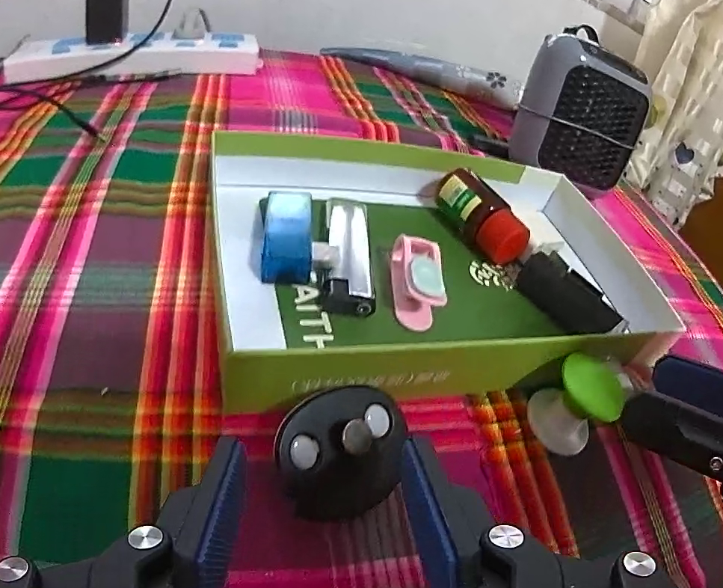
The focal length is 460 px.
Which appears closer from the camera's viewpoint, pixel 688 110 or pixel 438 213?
pixel 438 213

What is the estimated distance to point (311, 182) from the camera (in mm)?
259

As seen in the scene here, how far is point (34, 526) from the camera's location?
102 mm

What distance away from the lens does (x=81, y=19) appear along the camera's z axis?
0.455 metres

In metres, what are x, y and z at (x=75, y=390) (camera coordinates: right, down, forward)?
(-0.101, 0.033, 0.139)

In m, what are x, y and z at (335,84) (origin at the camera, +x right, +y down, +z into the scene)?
(-0.022, -0.208, 0.425)

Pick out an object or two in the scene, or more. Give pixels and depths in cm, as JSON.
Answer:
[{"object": "black round gadget", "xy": [340, 458], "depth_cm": 13.1}, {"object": "counter", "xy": [22, 345], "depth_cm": 14.4}]

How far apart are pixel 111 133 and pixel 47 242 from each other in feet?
0.386

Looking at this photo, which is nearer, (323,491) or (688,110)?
(323,491)

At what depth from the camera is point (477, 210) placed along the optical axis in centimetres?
24.6

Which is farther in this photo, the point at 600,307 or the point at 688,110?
the point at 688,110

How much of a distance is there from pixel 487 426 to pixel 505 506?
0.035 m

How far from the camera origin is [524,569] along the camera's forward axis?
0.216ft

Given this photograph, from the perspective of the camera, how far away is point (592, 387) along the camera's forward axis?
167 millimetres

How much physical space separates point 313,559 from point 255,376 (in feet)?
0.198

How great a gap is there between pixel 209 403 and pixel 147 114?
0.244 metres

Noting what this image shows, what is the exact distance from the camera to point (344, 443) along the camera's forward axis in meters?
0.131

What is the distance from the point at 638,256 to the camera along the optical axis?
336mm
